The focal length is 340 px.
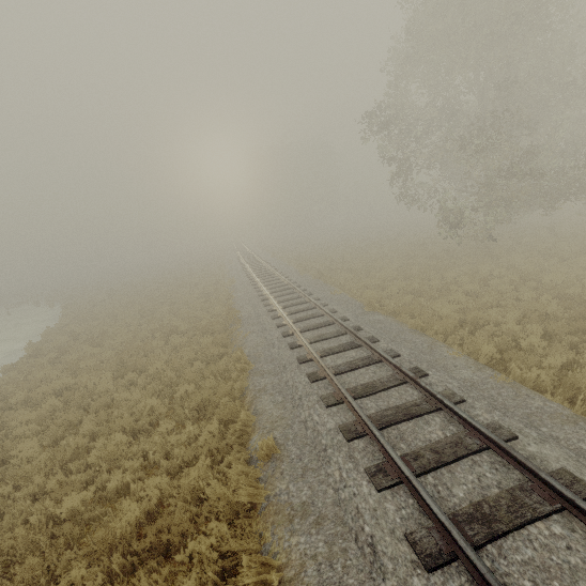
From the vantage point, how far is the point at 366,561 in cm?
425

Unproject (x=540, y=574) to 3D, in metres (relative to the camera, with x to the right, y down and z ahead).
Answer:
(2.64, 3.00, 3.59)

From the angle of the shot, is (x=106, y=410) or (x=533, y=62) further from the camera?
(x=533, y=62)

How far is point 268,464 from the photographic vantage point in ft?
20.9

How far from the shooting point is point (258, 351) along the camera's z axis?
11.7 metres

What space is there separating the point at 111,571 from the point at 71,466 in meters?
3.35

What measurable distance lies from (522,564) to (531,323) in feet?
26.3

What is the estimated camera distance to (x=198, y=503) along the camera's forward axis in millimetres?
5909

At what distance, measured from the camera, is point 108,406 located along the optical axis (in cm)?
1080

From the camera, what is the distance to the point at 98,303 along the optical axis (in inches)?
1177

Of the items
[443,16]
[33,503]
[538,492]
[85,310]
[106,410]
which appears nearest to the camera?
[538,492]

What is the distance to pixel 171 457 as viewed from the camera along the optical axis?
7859 mm

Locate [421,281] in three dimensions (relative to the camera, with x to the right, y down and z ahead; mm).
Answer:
(5919, -514, 15473)

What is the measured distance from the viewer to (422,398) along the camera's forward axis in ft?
22.7

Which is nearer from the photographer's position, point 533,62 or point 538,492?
point 538,492

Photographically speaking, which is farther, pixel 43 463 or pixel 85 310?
pixel 85 310

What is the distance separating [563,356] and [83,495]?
35.7 feet

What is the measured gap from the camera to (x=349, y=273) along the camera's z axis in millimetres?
22531

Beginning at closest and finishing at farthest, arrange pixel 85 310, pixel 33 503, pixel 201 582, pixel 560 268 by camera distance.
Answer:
pixel 201 582 → pixel 33 503 → pixel 560 268 → pixel 85 310

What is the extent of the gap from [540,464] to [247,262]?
3234cm
